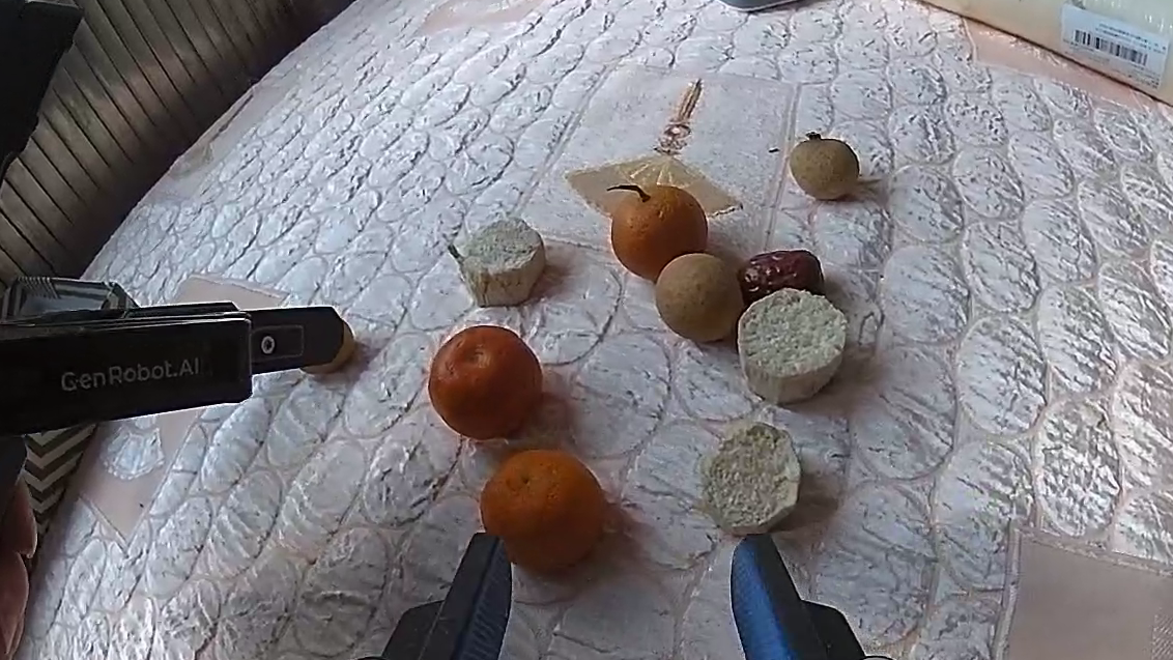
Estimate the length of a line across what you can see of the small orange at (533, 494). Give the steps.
Real size ≈ 3.2 cm
Edge pixels: (505, 461), (584, 556)
Size in pixels = √((584 - 505)² + (556 - 461)²) = 124 px
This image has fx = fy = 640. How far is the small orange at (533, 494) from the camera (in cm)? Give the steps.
Distance from the camera = focal length × real size / size in pixels = 640 × 3.2 / 124 = 16.5 cm
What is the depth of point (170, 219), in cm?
35.0
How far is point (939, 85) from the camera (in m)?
0.254
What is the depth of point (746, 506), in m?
0.155
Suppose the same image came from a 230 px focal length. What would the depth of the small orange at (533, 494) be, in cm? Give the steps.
Distance from the camera = focal length × real size / size in pixels = 230 × 3.2 / 124 = 5.9 cm
